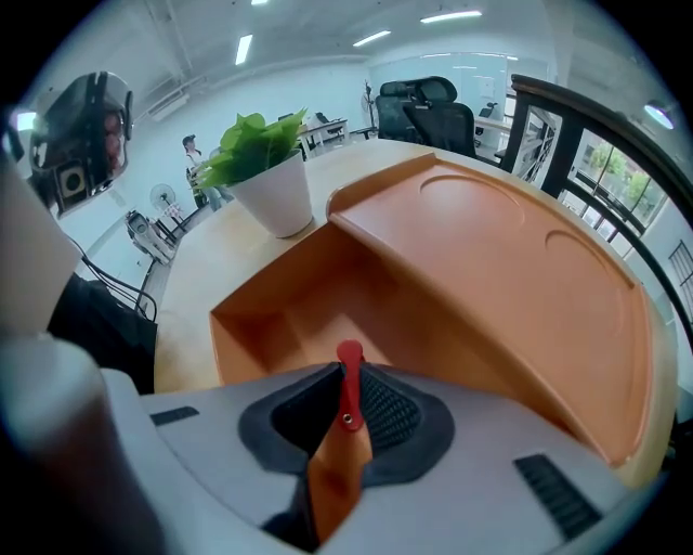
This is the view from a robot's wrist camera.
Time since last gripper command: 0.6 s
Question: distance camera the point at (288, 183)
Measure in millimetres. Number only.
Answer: 175

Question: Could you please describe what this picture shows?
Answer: A wide-angle view from a robot's gripper shows it holding a small red-ended object above an open orange box on a wooden table, with a potted plant nearby and a bright office-like room behind.

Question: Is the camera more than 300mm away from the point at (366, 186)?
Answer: nope

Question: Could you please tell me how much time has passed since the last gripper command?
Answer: It has been 0.6 s since the last gripper command.

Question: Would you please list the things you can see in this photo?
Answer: I can see a gripper, a red-ended object, an orange box with its lid, a green plant in a pot, a table, office chairs, a standing fan, a person and ceiling lights.

